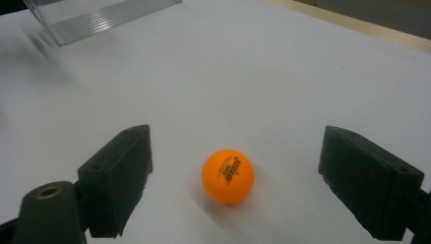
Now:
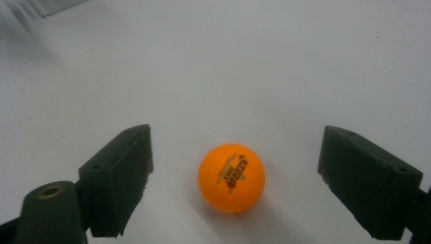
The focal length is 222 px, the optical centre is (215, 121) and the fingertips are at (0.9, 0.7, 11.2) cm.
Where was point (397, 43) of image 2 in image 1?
[360, 74]
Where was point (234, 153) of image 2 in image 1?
[230, 155]
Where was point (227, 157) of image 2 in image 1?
[225, 158]
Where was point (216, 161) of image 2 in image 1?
[216, 161]
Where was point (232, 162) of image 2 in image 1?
[228, 161]
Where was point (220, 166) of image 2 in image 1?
[219, 164]
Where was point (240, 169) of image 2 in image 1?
[235, 166]
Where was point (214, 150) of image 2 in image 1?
[215, 154]
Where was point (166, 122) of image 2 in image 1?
[168, 132]
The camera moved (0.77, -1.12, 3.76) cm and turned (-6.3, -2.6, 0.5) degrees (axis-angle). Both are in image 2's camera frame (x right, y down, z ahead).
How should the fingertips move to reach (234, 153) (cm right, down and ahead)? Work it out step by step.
Same point in image 1: (230, 155)
Lens distortion: small
Corrected for the turn = (230, 155) rotated by (6.3, 2.6, -0.5) degrees = (240, 130)
Parallax in y = 130 - 153 = -23 px
Pixels from centre = 130 - 121 = 9 px
Depth = (focal length * move down - pixels from centre * move ahead) / parallax = (222 * (-1.12) - 9 * 3.76) / (-23) = (-248.64 - 33.84) / (-23) = -282.48 / (-23) = 12.3 cm
Right of the camera = (x - centre x) * depth / focal length = (234 - 215) * 12.3 / 222 = 1.1 cm
Down from the camera = (y - centre y) * depth / focal length = (153 - 121) * 12.3 / 222 = 1.8 cm
Offset = (right, down, depth) - fingertips = (1.1, 1.8, 12.3) - (0.9, 0.7, 11.2) = (0.2, 1.1, 1.1) cm
Between the fingers? maybe
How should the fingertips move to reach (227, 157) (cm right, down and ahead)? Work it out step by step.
Same point in image 1: (225, 158)
Lens distortion: small
Corrected for the turn = (225, 158) rotated by (6.3, 2.6, -0.5) degrees = (235, 133)
Parallax in y = 133 - 157 = -24 px
Pixels from centre = 133 - 121 = 12 px
Depth = (focal length * move down - pixels from centre * move ahead) / parallax = (222 * (-1.12) - 12 * 3.76) / (-24) = (-248.64 - 45.12) / (-24) = -293.76 / (-24) = 12.2 cm
Right of the camera = (x - centre x) * depth / focal length = (227 - 215) * 12.2 / 222 = 0.7 cm
Down from the camera = (y - centre y) * depth / focal length = (157 - 121) * 12.2 / 222 = 2.0 cm
Offset = (right, down, depth) - fingertips = (0.7, 2.0, 12.2) - (0.9, 0.7, 11.2) = (-0.2, 1.3, 1.0) cm
Between the fingers? maybe
